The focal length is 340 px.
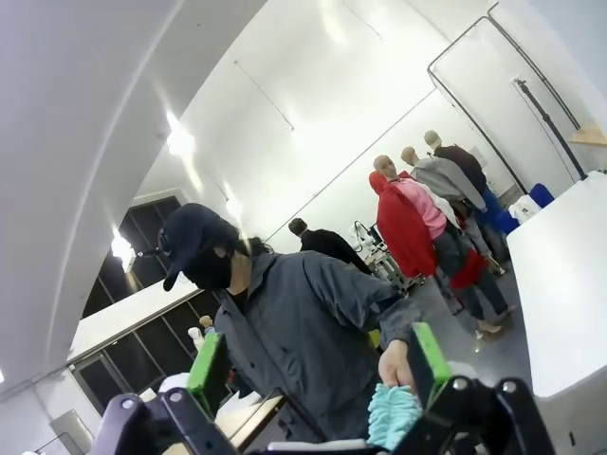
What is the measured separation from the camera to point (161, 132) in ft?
6.62

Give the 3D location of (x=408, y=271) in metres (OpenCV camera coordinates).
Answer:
(0.720, 0.243, 2.291)

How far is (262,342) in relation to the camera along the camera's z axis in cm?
85.5

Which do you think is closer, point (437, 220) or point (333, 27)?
point (437, 220)

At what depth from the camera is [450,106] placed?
4.91 metres

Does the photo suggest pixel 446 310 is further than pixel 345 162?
No

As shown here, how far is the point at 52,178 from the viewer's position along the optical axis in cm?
160.6

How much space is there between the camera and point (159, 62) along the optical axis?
5.021 ft

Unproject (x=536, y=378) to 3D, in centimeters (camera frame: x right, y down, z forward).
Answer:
(49.2, 30.2, 56.3)

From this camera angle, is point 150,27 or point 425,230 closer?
point 150,27

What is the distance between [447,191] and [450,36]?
341.5 cm

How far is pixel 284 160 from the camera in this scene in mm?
6196

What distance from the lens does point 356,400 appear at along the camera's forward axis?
75.5 centimetres

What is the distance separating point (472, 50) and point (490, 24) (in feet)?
1.25

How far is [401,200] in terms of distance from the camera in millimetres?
2277

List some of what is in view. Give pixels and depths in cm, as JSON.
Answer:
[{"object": "person", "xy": [285, 333], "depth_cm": 81.5}]

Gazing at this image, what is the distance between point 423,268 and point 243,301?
1.63 m

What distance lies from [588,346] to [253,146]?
6.35m
